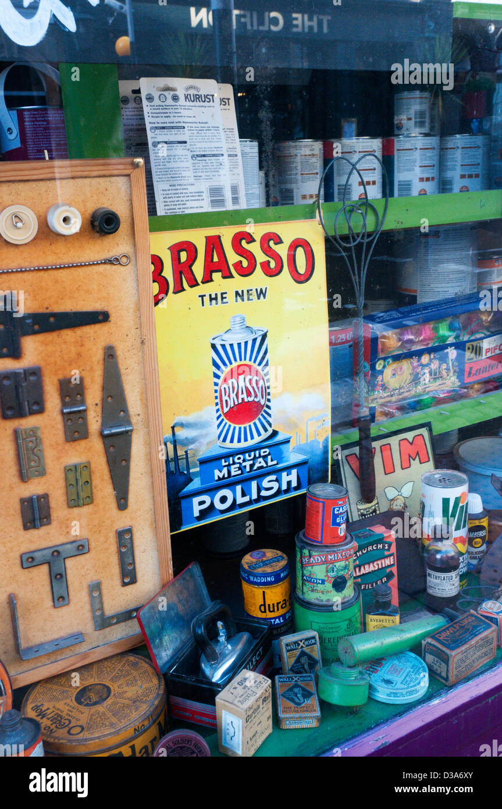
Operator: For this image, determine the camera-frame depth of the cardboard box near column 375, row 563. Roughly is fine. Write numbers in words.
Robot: one hundred forty-three centimetres
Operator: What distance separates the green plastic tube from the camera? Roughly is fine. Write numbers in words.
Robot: one hundred thirty-four centimetres
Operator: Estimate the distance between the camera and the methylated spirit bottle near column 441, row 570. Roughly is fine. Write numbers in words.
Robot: one hundred forty-six centimetres
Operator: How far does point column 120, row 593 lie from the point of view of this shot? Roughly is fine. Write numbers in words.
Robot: one hundred twenty-four centimetres
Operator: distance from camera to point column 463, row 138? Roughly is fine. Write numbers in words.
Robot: one hundred fifty-four centimetres
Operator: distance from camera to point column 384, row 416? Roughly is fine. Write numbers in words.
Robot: one hundred sixty-two centimetres
